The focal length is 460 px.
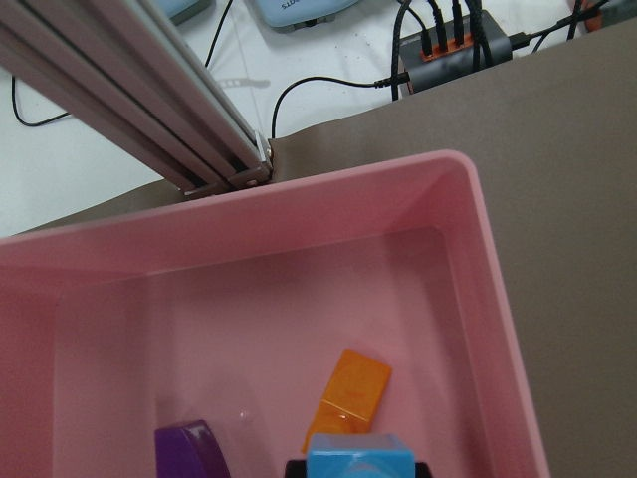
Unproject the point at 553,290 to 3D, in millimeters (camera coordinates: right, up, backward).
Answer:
(147, -33, -289)

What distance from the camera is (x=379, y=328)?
0.995 feet

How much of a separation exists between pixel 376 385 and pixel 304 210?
11.1 centimetres

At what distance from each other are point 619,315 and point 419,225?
131 millimetres

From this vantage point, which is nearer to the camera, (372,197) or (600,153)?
(372,197)

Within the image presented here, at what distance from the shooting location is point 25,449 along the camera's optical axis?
314 millimetres

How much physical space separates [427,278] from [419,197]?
2.62 inches

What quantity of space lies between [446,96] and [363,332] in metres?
0.18

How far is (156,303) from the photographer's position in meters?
0.34

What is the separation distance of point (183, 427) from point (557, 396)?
0.23m

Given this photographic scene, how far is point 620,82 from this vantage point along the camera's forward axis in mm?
311

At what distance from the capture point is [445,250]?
1.005 ft

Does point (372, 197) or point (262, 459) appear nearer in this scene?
point (372, 197)

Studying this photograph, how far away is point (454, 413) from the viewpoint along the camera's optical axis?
282 millimetres

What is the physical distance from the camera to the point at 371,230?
0.31 meters

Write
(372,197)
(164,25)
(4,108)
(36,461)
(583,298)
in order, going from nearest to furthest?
(164,25) → (372,197) → (583,298) → (36,461) → (4,108)

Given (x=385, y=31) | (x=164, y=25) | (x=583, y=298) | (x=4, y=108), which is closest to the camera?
(x=164, y=25)

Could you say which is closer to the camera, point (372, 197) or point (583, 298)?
point (372, 197)

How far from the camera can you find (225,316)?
12.91 inches

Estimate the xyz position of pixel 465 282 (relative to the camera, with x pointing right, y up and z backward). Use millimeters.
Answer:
(89, -28, -283)

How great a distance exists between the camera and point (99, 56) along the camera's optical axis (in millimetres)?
193

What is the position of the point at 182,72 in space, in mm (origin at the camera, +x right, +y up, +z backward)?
(-64, 77, -216)

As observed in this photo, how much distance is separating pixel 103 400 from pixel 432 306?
244mm
